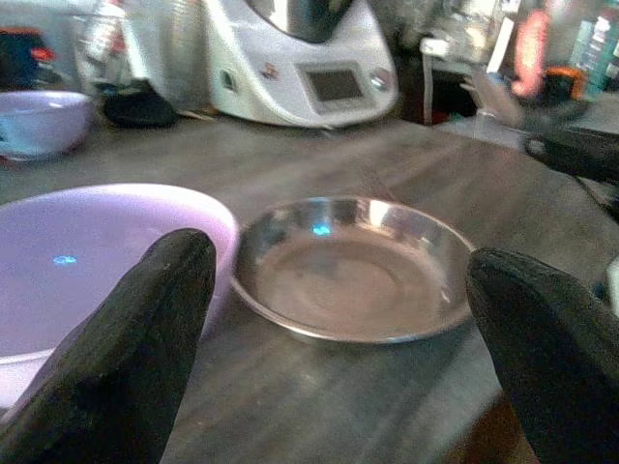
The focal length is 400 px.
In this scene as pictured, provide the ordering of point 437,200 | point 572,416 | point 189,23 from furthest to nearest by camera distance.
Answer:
1. point 189,23
2. point 437,200
3. point 572,416

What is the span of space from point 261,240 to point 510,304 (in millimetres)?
206

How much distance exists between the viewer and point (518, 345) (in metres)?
0.077

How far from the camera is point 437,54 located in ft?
2.565

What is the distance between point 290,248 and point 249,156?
251 millimetres

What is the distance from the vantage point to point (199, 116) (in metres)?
0.647

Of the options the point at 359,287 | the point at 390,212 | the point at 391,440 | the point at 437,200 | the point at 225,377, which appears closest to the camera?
the point at 391,440

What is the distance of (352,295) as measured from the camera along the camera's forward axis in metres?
0.252

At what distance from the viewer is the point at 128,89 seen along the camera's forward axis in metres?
0.559

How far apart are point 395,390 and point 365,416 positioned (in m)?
0.022

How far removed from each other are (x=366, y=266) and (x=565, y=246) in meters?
0.174

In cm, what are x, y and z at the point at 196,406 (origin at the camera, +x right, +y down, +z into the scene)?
(-5.4, 8.1, 18.0)

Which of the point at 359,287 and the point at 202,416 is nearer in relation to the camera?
the point at 202,416

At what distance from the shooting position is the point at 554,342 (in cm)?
6.7

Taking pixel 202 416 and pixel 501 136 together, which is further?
pixel 501 136

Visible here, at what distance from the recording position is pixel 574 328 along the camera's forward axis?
6.4 cm

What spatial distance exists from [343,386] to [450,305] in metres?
0.085

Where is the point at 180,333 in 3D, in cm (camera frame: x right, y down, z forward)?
(-2.7, 2.0, 7.7)

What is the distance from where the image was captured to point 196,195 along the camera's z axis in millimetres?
232

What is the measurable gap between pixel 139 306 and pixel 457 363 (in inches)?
7.39

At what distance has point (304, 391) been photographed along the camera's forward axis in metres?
0.189

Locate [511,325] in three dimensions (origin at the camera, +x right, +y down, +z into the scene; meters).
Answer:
(0.040, 0.019, 0.080)

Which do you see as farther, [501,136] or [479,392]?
[501,136]
